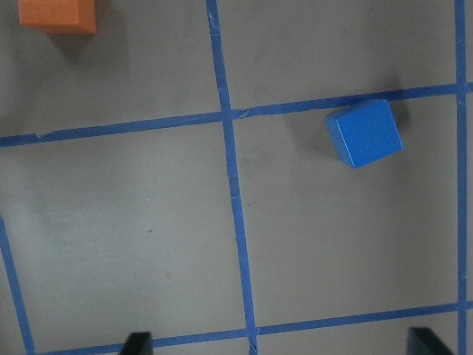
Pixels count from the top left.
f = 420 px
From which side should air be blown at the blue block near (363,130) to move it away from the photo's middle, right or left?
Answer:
left
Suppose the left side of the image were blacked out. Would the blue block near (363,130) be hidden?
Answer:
no
